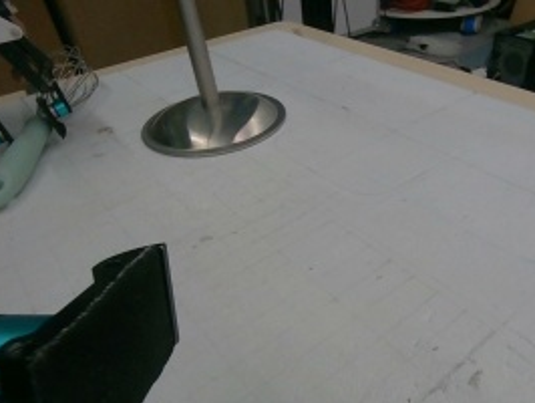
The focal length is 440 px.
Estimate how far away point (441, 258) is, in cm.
28.1
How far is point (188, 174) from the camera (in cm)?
38.0
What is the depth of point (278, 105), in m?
0.468
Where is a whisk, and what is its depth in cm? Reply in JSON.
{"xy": [77, 81], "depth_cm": 57.0}
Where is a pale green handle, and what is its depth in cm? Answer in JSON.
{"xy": [13, 172], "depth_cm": 36.6}
